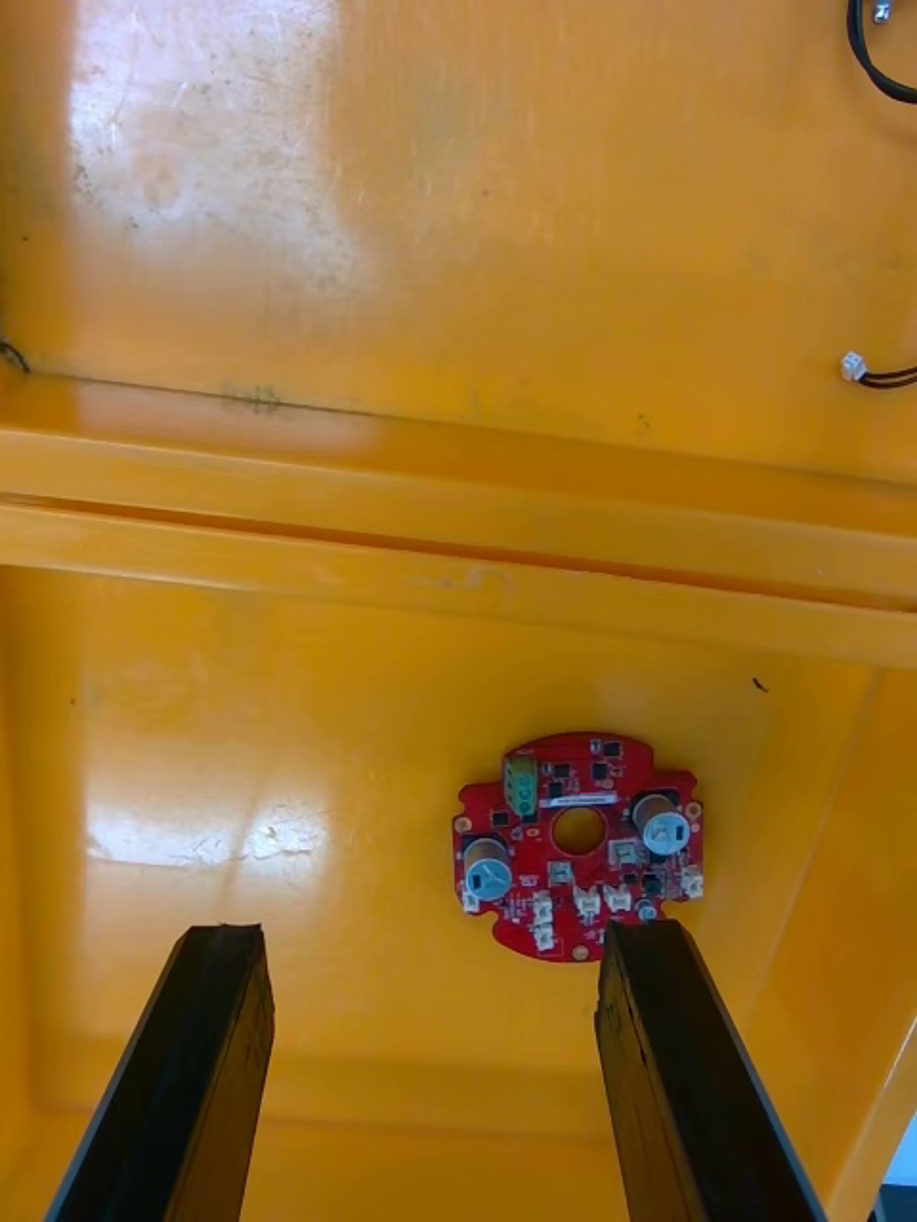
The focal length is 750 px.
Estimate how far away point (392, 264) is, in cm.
21.5
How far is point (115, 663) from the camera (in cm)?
25.4
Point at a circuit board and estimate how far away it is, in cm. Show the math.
Pixel: (579, 841)
Endpoints: (453, 846), (702, 846)
Apparent size = 702 - 453 = 249 px
Actual size ≈ 9.2 cm
Depth = focal length * actual size / apparent size = 750 * 9.2 / 249 = 27.7 cm
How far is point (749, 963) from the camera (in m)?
0.309
